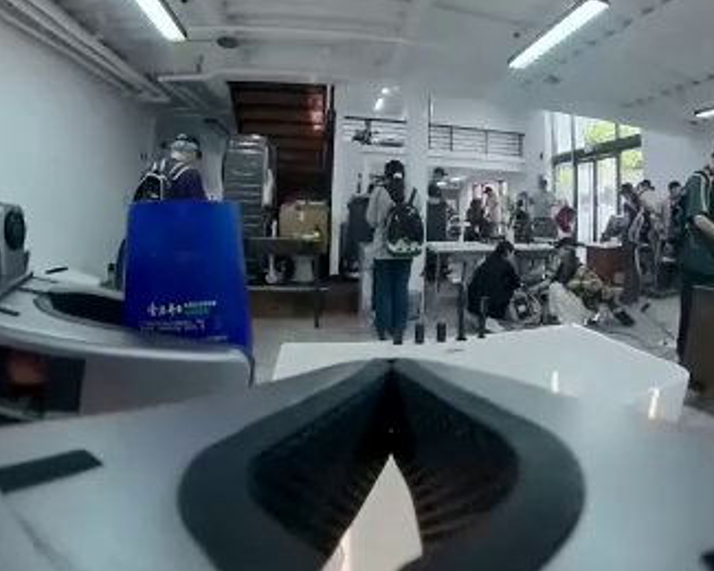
what is distance of the surface at column 297, row 159 to the camera
Give it in meters.

About 4.24 m.

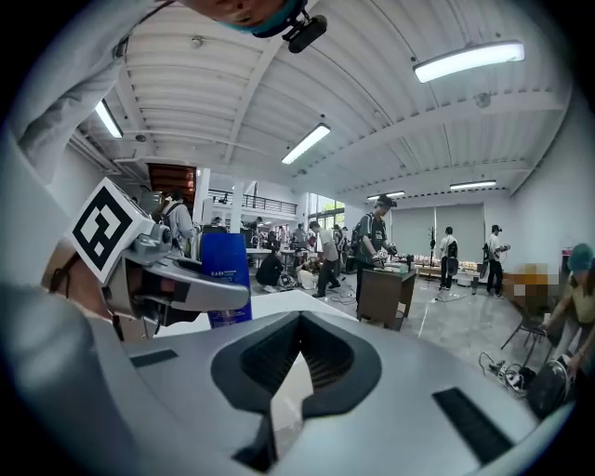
what is distance of the surface at column 403, row 319 to the camera
Give it in meters.

About 1.30 m.

